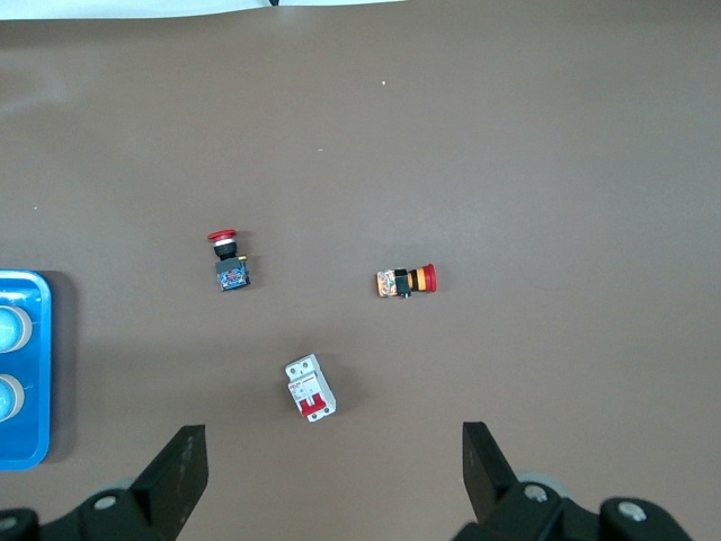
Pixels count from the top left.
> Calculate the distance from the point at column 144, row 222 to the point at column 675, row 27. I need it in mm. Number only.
787
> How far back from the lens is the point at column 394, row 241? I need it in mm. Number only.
601
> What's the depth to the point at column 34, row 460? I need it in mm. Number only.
568
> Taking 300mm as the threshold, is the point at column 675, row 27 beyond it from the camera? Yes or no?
yes
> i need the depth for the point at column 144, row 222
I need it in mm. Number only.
602
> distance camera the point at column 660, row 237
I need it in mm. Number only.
600
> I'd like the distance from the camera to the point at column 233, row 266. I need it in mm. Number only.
572
